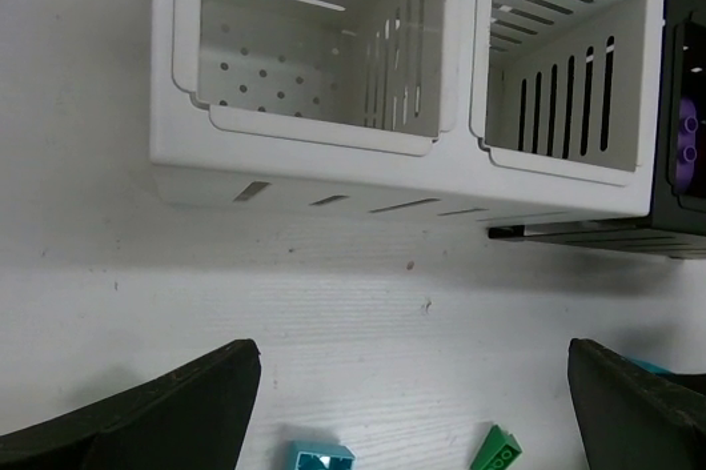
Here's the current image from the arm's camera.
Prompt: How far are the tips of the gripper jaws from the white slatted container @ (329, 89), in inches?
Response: ~6.7 inches

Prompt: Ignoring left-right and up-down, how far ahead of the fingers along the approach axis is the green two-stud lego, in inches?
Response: ~1.9 inches

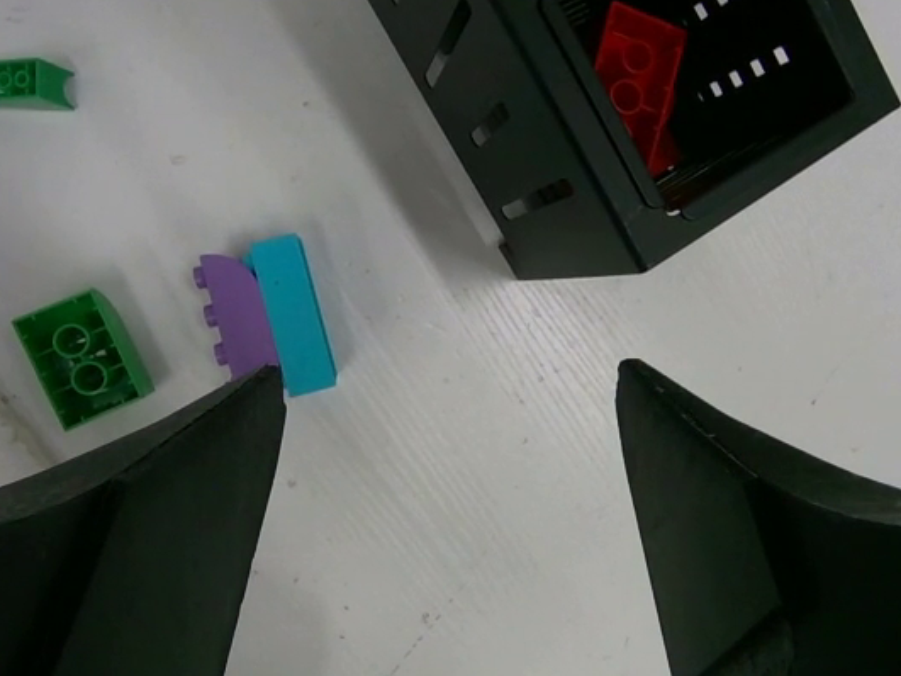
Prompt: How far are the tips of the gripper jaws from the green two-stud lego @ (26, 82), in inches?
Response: ~9.0 inches

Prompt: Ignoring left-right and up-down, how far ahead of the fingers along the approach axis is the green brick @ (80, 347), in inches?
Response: ~2.8 inches

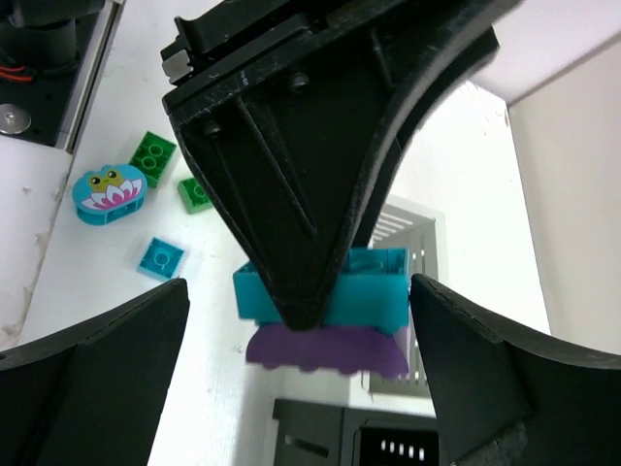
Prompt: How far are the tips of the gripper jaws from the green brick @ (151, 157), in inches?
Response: ~11.4 inches

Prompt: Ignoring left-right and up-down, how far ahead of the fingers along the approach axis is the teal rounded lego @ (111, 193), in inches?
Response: ~6.5 inches

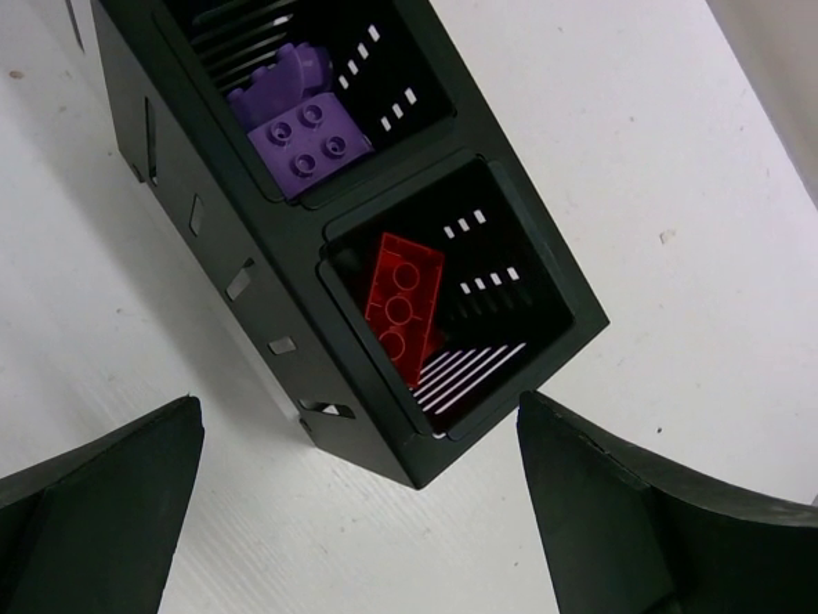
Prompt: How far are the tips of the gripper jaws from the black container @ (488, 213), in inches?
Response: ~4.3 inches

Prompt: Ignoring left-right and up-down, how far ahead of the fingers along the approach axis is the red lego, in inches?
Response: ~3.5 inches

